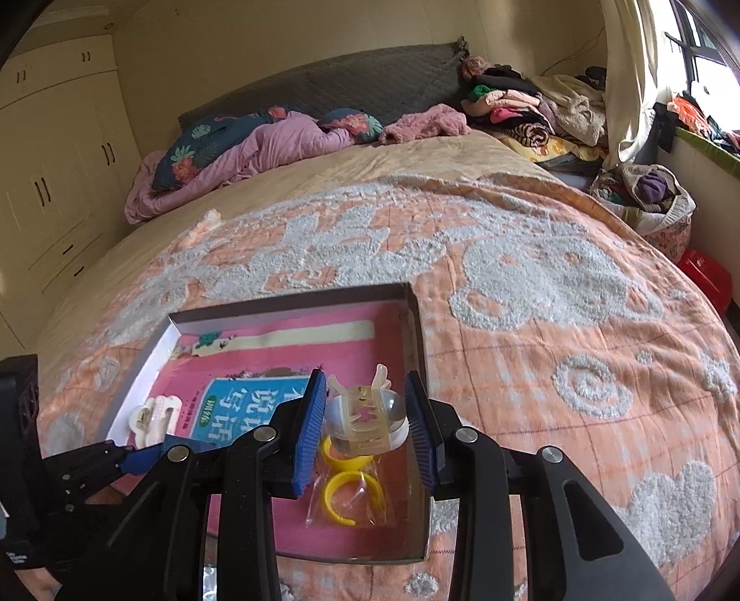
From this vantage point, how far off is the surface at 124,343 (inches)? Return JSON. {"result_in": 13.0}
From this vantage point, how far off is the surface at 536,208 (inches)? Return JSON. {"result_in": 16.7}
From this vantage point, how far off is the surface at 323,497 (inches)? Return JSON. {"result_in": 5.8}
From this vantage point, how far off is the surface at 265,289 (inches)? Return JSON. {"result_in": 14.9}
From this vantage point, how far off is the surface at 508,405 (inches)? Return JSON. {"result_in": 7.3}
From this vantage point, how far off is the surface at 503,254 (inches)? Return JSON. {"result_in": 13.7}
